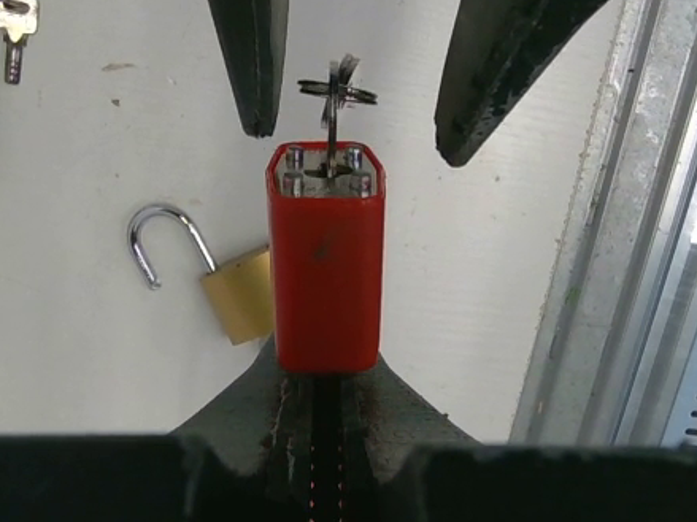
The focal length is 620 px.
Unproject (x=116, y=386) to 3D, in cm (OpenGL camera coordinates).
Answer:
(-12.5, -6.8, -33.2)

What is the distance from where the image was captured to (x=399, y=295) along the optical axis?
329mm

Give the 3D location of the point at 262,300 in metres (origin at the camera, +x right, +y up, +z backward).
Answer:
(-0.043, -0.020, -0.309)

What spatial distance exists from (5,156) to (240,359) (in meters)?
0.155

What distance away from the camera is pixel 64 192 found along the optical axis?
0.303 meters

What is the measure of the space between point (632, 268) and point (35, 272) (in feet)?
1.030

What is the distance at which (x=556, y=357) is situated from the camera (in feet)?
1.145

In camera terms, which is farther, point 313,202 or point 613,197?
point 613,197

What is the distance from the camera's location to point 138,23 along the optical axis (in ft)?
0.936

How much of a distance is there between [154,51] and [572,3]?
0.837 ft

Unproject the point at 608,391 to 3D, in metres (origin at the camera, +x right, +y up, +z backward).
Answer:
(0.147, -0.074, -0.357)

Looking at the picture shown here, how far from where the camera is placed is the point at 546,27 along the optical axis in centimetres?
7.8

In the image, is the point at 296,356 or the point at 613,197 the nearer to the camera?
the point at 296,356

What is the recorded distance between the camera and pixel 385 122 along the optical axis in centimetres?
30.5

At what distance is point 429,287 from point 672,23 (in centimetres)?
17.6

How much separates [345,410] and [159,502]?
0.191ft

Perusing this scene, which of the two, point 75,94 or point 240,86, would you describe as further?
point 75,94

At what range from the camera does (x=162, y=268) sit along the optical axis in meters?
0.317

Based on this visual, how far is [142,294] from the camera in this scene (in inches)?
12.58

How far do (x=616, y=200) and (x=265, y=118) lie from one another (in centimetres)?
27.4

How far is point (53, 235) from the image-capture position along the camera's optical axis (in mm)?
309

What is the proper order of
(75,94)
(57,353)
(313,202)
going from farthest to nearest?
(57,353)
(75,94)
(313,202)

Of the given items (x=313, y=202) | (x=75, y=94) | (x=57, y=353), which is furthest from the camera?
(x=57, y=353)
